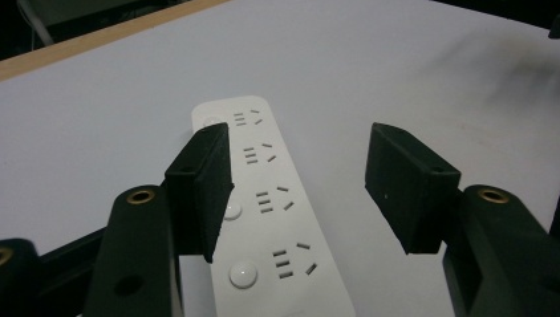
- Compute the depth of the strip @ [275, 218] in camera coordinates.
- It's 0.183m away.
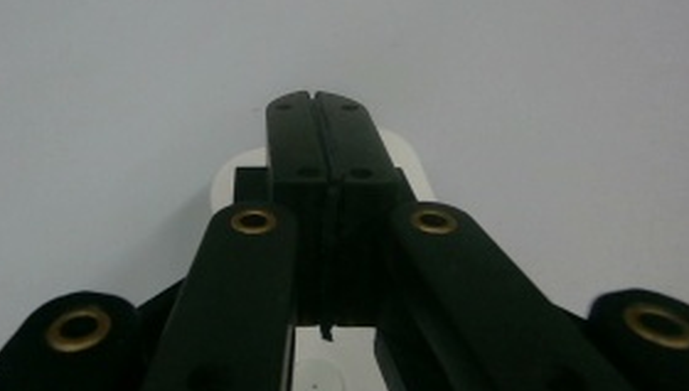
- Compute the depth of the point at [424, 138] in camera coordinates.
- It's 0.216m away.
